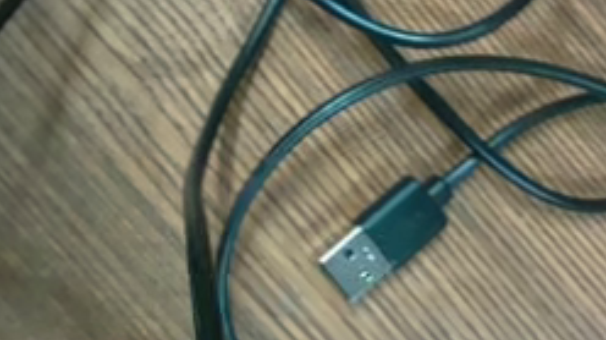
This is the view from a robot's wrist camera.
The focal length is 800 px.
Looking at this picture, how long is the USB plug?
About 1.4 in.

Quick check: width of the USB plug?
About 0.6 in.

